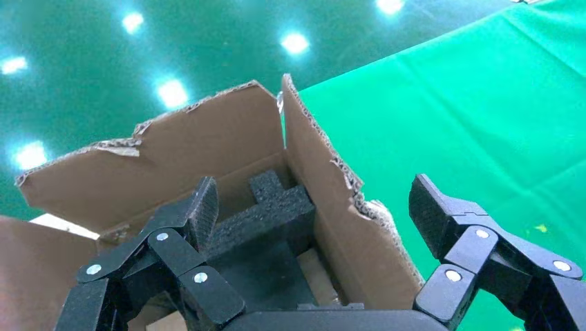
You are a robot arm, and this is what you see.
What depth would a depth sensor at the camera report for the carton at (208, 152)? Round it.
13 inches
What depth would a depth sensor at the camera report for the spot at pixel (551, 76)? Round it.
21 inches
What depth would a depth sensor at the camera report for the spot at pixel (567, 96)? Round it.
21 inches
